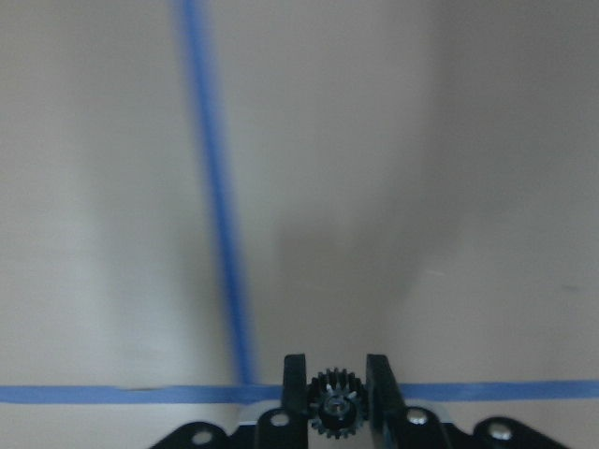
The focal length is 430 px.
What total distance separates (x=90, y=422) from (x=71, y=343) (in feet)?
0.15

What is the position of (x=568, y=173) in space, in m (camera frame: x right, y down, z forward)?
(0.116, -0.023, 0.189)

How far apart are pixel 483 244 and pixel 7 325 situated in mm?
235

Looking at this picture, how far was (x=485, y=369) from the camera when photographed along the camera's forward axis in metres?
0.21

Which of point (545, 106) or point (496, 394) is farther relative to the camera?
point (496, 394)

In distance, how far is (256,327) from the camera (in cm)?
21.2

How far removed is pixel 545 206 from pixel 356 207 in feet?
0.27

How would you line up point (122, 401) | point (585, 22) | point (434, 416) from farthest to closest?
1. point (122, 401)
2. point (585, 22)
3. point (434, 416)

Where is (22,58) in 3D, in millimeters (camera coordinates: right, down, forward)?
(-119, -72, 185)

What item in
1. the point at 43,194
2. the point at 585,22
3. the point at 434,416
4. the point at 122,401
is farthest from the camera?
the point at 122,401

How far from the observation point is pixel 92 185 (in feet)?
0.65

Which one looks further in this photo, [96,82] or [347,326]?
[347,326]

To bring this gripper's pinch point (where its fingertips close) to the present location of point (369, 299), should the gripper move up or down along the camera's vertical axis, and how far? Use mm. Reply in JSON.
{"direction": "up", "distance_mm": 22}

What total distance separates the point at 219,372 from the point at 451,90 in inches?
6.74

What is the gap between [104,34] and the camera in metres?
0.18

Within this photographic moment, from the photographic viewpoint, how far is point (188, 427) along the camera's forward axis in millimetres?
106

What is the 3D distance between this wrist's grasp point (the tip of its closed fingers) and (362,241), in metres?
0.07

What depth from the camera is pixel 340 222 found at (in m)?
0.20

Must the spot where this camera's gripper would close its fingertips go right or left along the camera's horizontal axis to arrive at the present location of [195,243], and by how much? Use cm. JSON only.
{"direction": "left", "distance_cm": 6.2}

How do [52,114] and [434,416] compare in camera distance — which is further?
[52,114]

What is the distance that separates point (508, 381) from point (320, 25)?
0.19m

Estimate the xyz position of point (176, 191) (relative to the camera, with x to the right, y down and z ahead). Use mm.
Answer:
(-57, -16, 197)

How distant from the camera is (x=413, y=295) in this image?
20.5 centimetres

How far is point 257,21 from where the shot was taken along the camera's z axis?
178 millimetres

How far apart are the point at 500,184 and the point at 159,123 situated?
0.15 metres

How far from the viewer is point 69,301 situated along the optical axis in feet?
0.70

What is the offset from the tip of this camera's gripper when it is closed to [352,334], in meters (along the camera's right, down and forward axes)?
(0.012, -0.005, 0.051)
